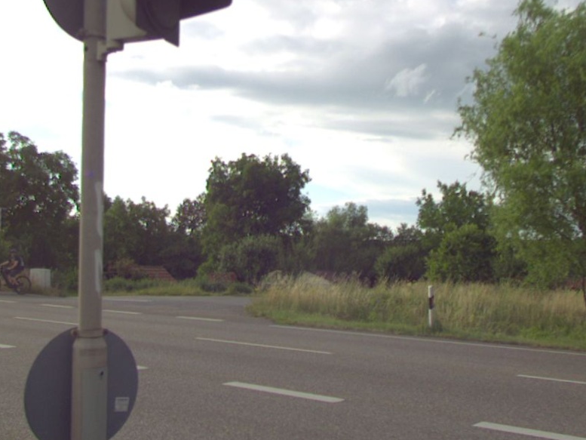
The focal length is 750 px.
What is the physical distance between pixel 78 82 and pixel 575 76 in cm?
1628

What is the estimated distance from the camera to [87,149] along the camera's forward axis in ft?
11.3

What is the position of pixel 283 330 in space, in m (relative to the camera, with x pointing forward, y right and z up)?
(16.40, -0.22, -2.35)

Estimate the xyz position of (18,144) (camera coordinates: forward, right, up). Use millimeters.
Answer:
(57919, -21657, 5800)

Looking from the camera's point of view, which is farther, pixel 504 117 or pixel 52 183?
pixel 52 183

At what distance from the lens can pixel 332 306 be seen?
20.9 m

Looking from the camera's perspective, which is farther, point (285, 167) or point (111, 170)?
point (285, 167)

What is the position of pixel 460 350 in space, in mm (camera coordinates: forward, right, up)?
(13252, 2882, -2201)

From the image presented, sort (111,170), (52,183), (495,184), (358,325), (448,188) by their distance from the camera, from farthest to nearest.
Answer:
(448,188) > (52,183) > (495,184) > (358,325) > (111,170)

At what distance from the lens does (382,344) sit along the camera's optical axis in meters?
14.0

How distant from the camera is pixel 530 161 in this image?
19959mm

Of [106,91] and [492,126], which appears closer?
[106,91]

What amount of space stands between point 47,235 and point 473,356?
4894cm

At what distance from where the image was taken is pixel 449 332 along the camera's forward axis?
52.3 feet

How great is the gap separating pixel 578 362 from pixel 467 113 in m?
10.8

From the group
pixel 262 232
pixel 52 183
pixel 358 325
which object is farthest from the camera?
pixel 262 232

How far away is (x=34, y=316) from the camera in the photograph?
18.5 meters

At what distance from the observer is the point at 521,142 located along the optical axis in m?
20.4

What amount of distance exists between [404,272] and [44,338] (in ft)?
101

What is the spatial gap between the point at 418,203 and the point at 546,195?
5568 centimetres

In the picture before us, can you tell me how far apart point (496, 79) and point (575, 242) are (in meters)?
4.37

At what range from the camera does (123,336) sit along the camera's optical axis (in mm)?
13876

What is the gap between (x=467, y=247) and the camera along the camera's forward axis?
49.0 metres
